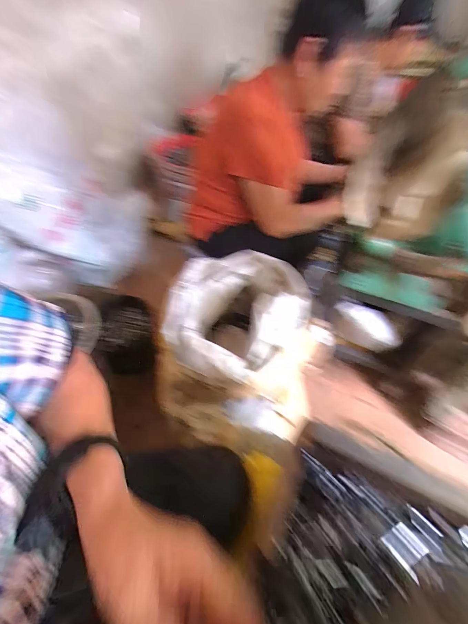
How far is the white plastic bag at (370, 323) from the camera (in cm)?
85.5
